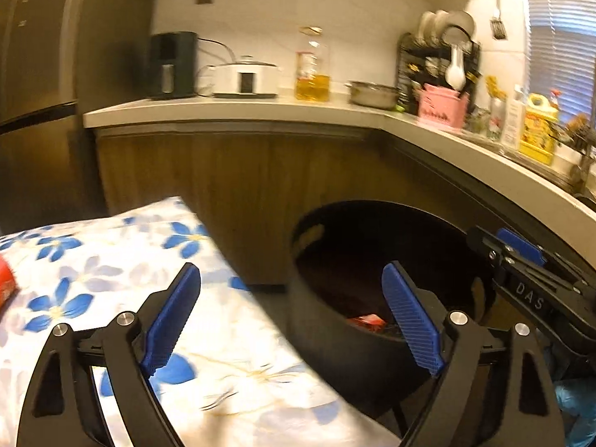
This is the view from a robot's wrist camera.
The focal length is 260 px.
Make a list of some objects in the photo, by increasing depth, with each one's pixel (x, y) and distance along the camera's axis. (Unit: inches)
1. red wrapper: [373, 322]; 13.2 in
2. black trash bin: [340, 251]; 13.6 in
3. pink plastic basket: [441, 106]; 26.1 in
4. black dish rack: [413, 68]; 27.9 in
5. black air fryer: [172, 69]; 33.4 in
6. white rice cooker: [247, 78]; 34.0 in
7. cooking oil bottle: [312, 78]; 38.6 in
8. metal pot: [366, 94]; 40.7 in

